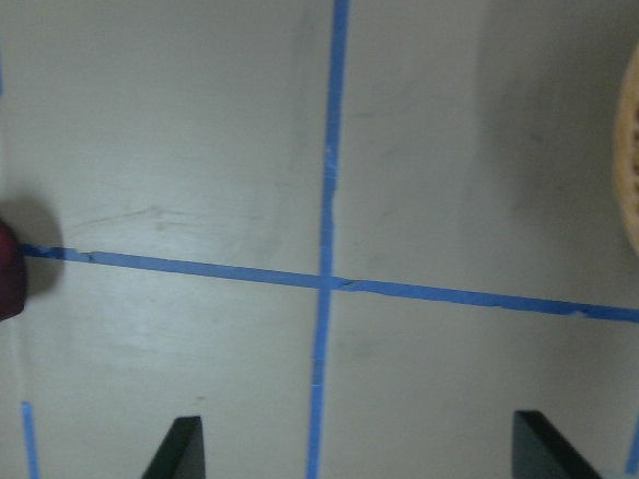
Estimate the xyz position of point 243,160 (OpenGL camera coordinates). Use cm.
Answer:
(-5.2, 5.4, -35.0)

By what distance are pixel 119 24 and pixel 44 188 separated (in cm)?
13.2

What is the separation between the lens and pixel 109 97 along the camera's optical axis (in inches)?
13.75

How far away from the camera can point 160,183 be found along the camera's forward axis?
1.184 feet

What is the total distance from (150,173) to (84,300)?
0.118 meters

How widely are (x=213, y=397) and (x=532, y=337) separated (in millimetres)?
244

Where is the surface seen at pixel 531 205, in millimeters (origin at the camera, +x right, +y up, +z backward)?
(139, 23, -335)

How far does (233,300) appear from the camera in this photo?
1.240 feet

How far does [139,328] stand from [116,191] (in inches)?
4.22

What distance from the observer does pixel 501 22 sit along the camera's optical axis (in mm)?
309

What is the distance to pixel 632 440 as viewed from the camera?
1.214ft

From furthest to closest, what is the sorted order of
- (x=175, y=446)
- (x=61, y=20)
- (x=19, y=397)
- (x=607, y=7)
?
(x=19, y=397) > (x=61, y=20) > (x=607, y=7) > (x=175, y=446)

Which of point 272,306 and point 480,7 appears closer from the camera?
point 480,7

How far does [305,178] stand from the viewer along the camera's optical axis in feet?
1.141

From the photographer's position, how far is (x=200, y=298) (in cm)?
38.1

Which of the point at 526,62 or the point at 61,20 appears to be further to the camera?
the point at 61,20

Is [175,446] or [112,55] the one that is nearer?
[175,446]

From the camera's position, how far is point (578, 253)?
0.340m

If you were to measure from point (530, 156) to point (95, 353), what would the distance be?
0.354 m

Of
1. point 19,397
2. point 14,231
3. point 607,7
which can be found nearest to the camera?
point 607,7

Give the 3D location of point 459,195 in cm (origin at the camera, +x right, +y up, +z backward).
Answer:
(9.3, 2.9, -33.9)

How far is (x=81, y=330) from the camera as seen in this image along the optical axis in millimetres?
401

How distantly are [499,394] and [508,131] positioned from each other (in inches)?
7.42
